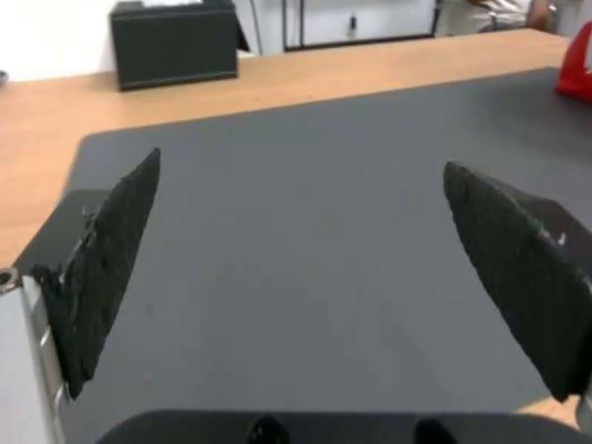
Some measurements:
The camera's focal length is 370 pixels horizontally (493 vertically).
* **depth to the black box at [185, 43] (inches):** 24.1
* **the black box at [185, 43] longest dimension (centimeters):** 19.6
